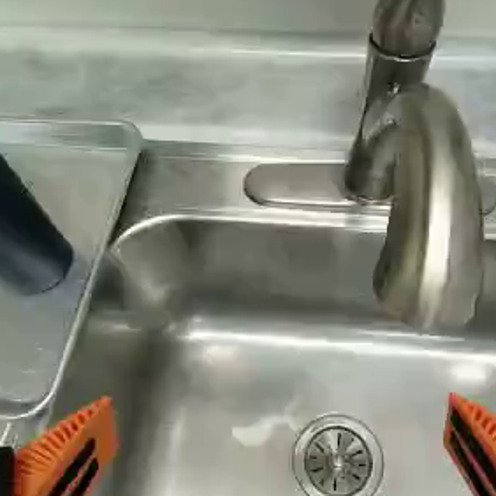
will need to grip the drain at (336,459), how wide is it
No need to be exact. 0.11 m
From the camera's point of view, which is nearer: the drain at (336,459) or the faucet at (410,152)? The faucet
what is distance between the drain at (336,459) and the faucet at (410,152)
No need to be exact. 0.43 m
